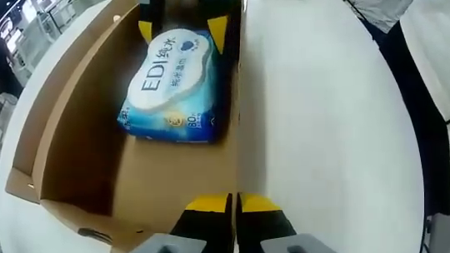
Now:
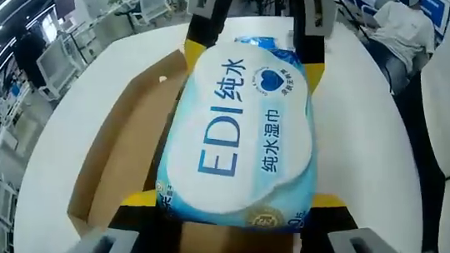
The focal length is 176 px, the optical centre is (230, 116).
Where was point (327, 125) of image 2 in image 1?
[299, 58]
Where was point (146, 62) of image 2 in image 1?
hidden
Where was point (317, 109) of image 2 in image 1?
[287, 43]
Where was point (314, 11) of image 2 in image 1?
moved
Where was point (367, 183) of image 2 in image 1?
[353, 128]
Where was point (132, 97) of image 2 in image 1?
[88, 43]
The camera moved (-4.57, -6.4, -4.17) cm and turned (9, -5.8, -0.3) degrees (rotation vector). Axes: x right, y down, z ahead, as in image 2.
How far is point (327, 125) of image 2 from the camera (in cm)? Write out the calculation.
Same point in image 1: (299, 58)
Lens distortion: too large to triangulate
Estimated depth ≈ 28.0 cm
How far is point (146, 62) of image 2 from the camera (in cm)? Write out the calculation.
Same point in image 1: hidden, so can't triangulate
Estimated depth ≈ 52.2 cm
